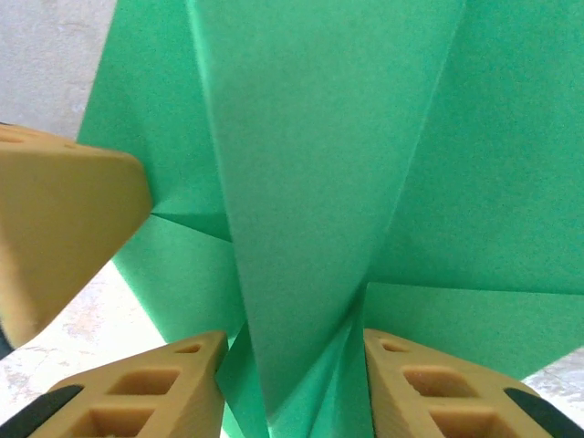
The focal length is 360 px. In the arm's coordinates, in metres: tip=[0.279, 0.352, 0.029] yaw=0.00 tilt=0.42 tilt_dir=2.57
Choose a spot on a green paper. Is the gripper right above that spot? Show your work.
Green paper: at (509, 332)
Spot straight below the gripper: (292, 346)
Error right in the image ≈ 0.050 m
Error up in the image ≈ 0.009 m
Image right, in the arm's axes = (cos(yaw), sin(yaw)) = (cos(0.00), sin(0.00)) = (1.000, 0.000)
Image up, in the arm's axes = (-sin(yaw), cos(yaw)) = (0.000, 1.000)
Move = error right × image right + error up × image up = 0.050 × (1.000, 0.000) + 0.009 × (0.000, 1.000) = (0.050, 0.009) m
Target = tip + move = (0.279, 0.352) + (0.050, 0.009) = (0.329, 0.361) m
Distance to move = √(0.050² + 0.009²) = 0.051 m
Lined up (within 0.02 m)? 0.051 ≥ 0.02, so no
